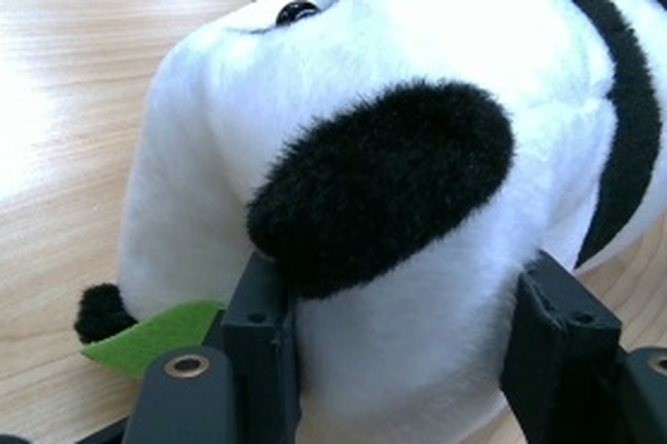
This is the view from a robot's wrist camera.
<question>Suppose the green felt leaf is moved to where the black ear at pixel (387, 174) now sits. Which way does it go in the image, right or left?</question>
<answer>right</answer>
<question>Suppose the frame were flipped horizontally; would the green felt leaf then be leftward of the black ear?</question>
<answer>no</answer>
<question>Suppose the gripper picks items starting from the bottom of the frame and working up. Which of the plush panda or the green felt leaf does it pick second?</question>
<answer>the plush panda</answer>
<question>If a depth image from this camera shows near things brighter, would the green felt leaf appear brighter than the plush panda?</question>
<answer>no</answer>
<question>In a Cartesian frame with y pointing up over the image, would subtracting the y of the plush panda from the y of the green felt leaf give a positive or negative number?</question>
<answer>negative</answer>
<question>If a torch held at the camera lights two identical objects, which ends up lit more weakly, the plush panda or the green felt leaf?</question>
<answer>the green felt leaf</answer>
